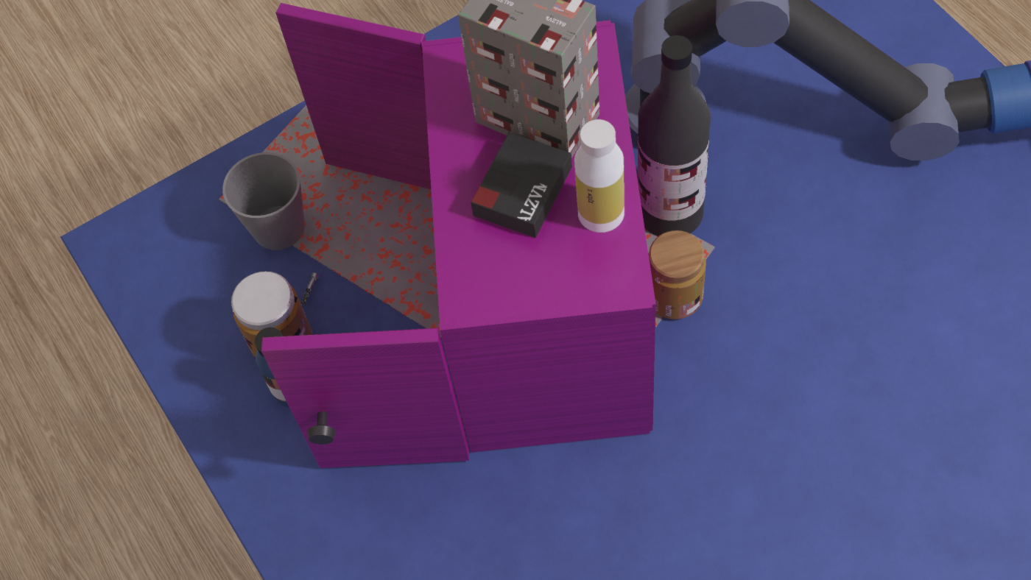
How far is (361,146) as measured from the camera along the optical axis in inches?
66.52

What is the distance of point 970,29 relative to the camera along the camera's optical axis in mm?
2904

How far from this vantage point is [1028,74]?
160.4 centimetres

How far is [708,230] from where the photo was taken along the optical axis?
5.500 feet

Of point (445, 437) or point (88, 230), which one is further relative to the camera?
point (88, 230)

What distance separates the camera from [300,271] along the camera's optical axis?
1689 mm

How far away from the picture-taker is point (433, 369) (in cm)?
135.8

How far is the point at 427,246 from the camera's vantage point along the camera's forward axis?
1.69 metres

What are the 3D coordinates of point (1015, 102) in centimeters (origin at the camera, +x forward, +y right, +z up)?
(160.3, 55.0, 20.6)

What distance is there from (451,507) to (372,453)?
3.96 inches

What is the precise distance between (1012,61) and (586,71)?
5.903 ft

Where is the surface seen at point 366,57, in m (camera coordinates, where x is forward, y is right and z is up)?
(1.527, -0.156, 0.244)

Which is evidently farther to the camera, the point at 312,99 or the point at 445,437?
the point at 312,99

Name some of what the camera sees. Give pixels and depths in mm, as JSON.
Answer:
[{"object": "box", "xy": [521, 185], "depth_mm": 1353}]

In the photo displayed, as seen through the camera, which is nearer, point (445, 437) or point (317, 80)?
point (445, 437)

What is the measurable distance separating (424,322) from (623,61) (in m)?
0.43

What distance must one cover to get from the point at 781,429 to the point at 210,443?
2.029 feet

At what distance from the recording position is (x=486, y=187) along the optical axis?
1.35 m
